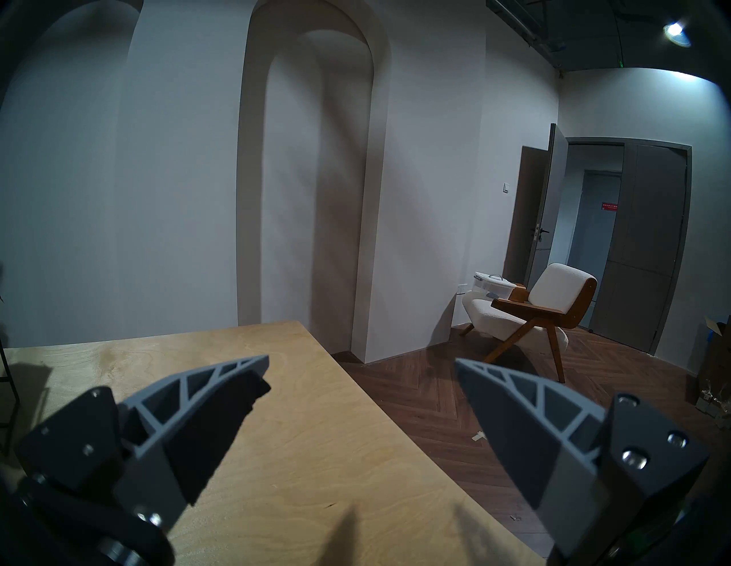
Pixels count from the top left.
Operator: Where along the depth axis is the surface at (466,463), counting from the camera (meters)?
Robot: The depth is 1.136 meters.
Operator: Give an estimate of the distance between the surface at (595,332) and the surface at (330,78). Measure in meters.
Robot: Best guess: 3.460 meters.
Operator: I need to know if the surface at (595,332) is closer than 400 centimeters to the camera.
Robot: yep
